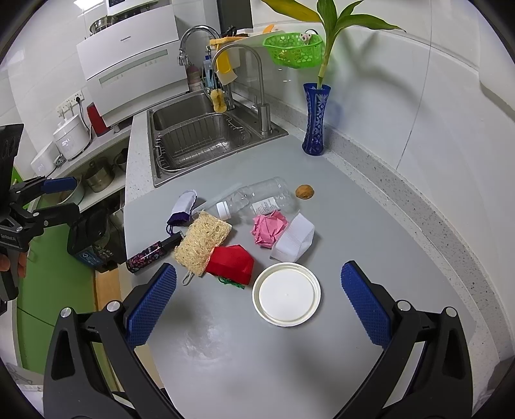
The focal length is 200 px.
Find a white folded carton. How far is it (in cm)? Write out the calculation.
Position in the image: (294, 239)
Edge pixels: (279, 261), (309, 221)
Size in pixels = √((309 - 279)² + (261 - 221)²) = 50 px
Real size ≈ 7.7 cm
Distance = focal length × real size / size in pixels = 200 × 7.7 / 50 = 30.8 cm
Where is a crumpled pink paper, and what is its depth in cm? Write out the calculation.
Position in the image: (269, 231)
Edge pixels: (255, 243), (278, 210)
Size in pixels = √((278 - 255)² + (243 - 210)²) = 40 px
Real size ≈ 6.4 cm
Distance = focal length × real size / size in pixels = 200 × 6.4 / 40 = 32.0 cm
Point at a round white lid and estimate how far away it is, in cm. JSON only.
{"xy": [287, 298], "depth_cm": 26.1}
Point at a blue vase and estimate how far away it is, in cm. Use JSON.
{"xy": [315, 119], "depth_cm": 40.2}
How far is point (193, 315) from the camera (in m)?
0.257
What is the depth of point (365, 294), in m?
0.077
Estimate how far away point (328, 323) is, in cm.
23.4
